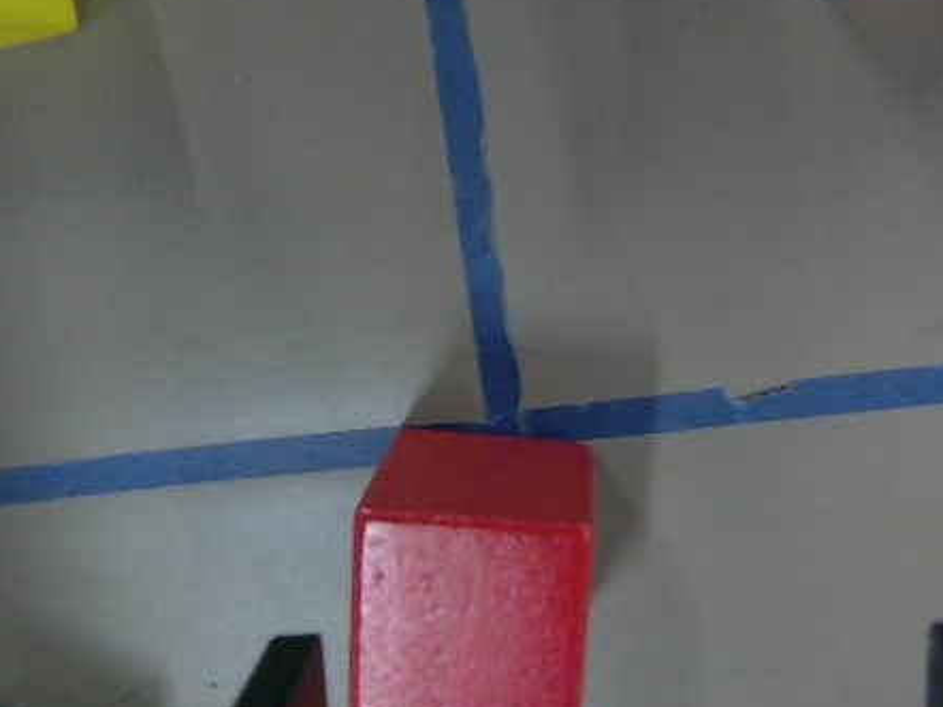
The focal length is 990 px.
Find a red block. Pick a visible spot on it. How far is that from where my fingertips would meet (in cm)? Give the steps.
Where the fingertips would meet: pixel (619, 650), depth ~ 16.0 cm
Red block: pixel (472, 539), depth ~ 20.2 cm
Ahead = object depth - fingertip depth = 20.2 - 16.0 = 4.2 cm
Right of the fingertips ~ -2.7 cm
Down from the fingertips ~ -0.7 cm
Straight-line distance = sqrt(ahead**2 + right**2 + down**2) = sqrt(4.2**2 + (-2.7)**2 + (-0.7)**2) = 5.0 cm
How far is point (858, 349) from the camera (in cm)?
23.9
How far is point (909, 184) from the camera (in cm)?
23.1
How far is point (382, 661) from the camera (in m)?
0.21
